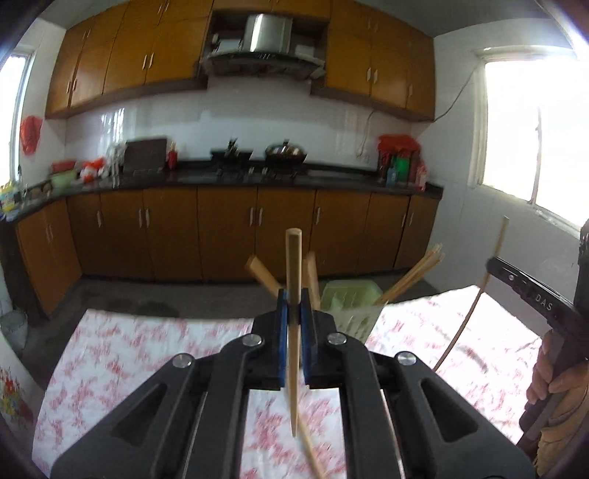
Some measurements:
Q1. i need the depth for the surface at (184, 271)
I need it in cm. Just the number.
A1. 146.3

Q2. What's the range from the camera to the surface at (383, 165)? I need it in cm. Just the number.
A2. 192.1

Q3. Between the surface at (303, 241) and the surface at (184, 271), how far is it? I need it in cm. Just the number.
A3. 86.7

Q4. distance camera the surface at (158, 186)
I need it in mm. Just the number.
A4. 1200

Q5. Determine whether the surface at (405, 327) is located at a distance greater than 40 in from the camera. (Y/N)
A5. N

